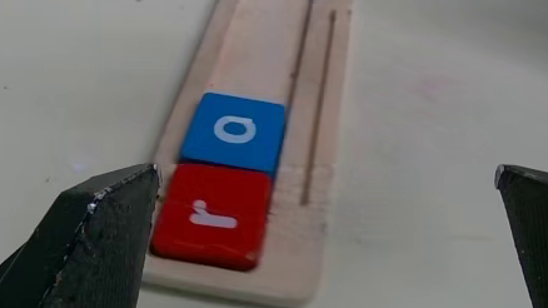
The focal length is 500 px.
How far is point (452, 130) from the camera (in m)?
0.19
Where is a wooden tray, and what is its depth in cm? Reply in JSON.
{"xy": [274, 44], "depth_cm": 21.2}
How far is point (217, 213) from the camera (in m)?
0.15
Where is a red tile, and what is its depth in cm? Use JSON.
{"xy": [213, 218], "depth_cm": 14.7}
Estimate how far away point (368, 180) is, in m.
0.17
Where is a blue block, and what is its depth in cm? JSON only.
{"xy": [235, 132], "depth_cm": 16.9}
